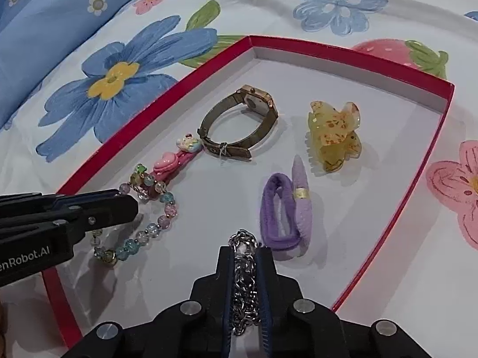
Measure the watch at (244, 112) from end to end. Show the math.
Physical size: about 5.9 cm
Endpoints: (215, 154), (261, 90)
Size in the image = sqrt((261 - 215)^2 + (154 - 90)^2) = 79 px
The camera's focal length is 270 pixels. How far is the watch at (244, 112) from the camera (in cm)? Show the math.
Depth = focal length * physical size / size in the image = 270 * 5.9 / 79 = 20.2 cm
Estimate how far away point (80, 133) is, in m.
0.270
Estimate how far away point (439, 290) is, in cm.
10.1
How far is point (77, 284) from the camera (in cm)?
16.3
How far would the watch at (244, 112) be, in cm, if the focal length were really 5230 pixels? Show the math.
Depth = focal length * physical size / size in the image = 5230 * 5.9 / 79 = 390.6 cm
